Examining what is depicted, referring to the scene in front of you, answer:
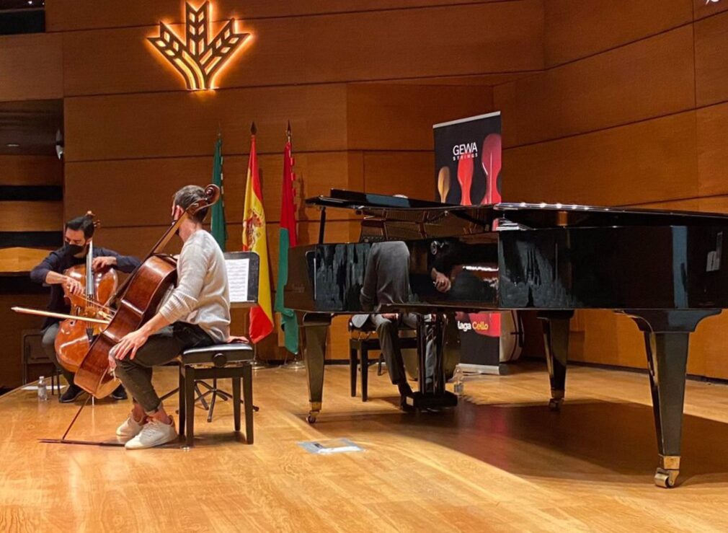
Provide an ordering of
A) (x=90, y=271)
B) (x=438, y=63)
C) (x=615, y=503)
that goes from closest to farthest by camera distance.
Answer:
(x=615, y=503) < (x=90, y=271) < (x=438, y=63)

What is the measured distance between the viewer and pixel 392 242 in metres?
3.77

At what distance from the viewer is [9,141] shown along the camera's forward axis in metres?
9.02

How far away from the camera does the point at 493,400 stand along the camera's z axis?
5.07 m

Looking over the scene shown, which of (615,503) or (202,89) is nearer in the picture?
(615,503)

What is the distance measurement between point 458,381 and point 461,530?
2.95m

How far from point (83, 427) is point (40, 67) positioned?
4.42 metres

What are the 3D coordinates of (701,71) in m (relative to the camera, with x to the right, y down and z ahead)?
(2.37, -1.36, 5.83)

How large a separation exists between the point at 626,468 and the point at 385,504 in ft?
3.39

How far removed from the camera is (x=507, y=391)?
18.0ft

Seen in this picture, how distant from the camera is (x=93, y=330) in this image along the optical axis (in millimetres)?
4832

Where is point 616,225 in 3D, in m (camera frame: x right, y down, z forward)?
(1.02, -0.17, 3.36)

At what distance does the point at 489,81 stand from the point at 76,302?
4.26 m

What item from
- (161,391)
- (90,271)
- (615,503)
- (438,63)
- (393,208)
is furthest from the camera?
(438,63)

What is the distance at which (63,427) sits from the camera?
444 cm

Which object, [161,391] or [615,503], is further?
[161,391]

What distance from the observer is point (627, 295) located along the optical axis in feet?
9.30

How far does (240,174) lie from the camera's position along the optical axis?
7551mm

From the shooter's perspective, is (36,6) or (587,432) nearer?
(587,432)

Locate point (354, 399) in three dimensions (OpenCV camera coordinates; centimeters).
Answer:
(-6, 82, 516)

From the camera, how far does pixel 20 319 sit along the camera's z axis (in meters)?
8.20

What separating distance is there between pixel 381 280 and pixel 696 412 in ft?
6.45

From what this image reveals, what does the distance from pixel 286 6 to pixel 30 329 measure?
3949 mm
